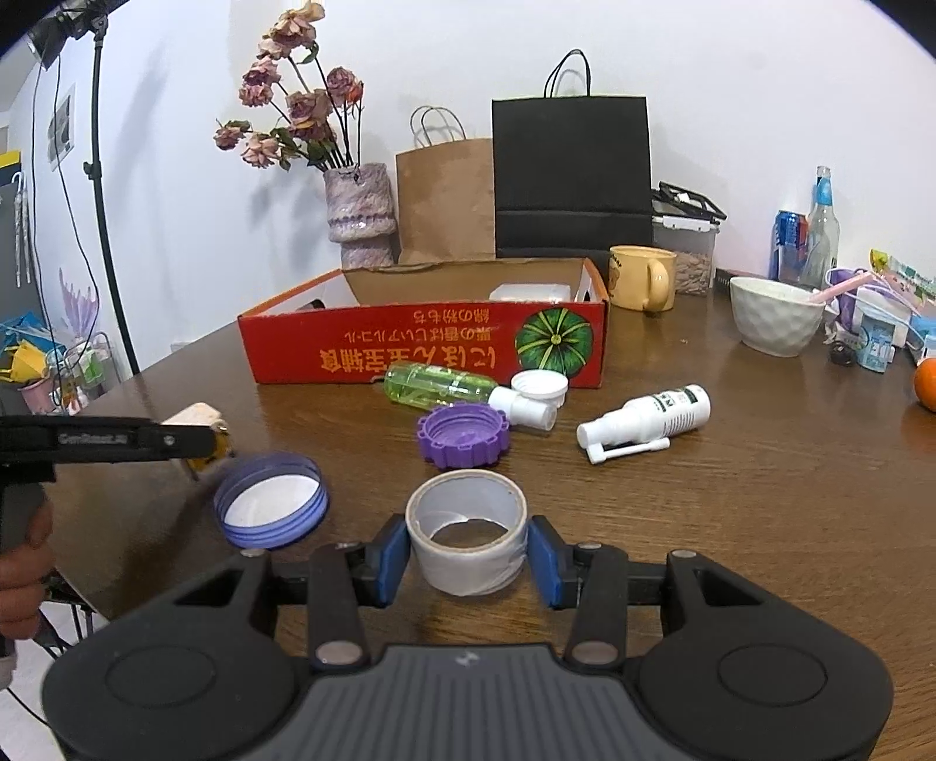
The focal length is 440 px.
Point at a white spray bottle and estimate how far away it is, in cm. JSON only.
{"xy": [650, 419], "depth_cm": 24.5}
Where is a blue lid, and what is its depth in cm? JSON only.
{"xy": [269, 500], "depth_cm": 22.6}
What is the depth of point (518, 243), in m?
0.661
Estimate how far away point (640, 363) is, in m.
0.373
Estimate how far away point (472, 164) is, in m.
0.660
